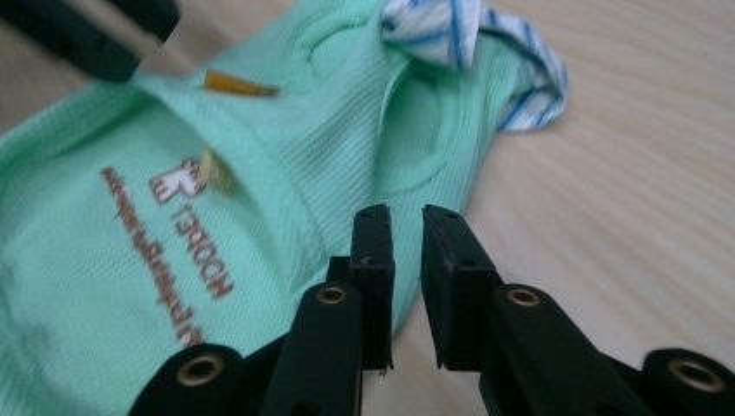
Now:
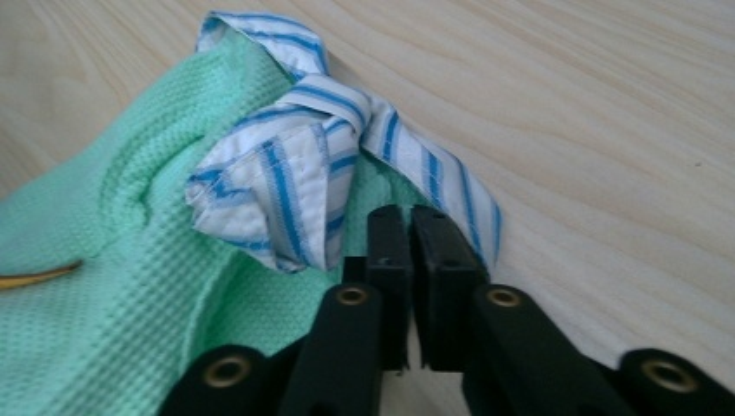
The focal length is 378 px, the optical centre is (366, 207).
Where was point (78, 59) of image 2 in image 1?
out of view
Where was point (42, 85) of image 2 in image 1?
out of view
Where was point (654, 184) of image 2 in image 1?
[673, 60]
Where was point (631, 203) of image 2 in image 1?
[657, 71]
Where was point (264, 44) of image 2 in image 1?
out of view
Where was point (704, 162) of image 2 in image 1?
[711, 46]
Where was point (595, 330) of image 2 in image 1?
[632, 142]
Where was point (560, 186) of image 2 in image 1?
[605, 60]
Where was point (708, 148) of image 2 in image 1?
[714, 38]
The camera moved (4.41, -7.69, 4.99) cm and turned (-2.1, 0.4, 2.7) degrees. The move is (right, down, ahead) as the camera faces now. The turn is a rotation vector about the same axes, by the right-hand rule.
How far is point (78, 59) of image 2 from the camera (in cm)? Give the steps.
In image 1: out of view, so can't triangulate
Depth: about 17.5 cm
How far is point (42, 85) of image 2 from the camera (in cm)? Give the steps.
In image 1: out of view, so can't triangulate
Depth: about 17.0 cm
